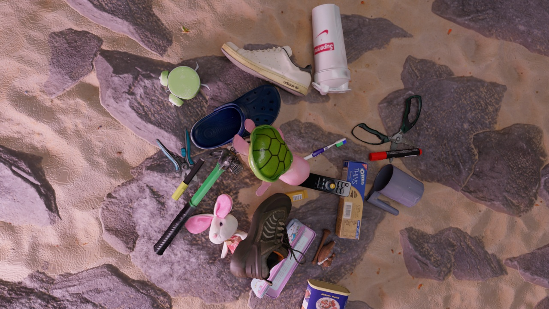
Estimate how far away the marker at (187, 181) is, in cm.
99.6
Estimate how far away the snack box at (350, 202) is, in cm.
105.4
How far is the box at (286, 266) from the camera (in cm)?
101.4
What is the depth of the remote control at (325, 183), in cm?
103.1
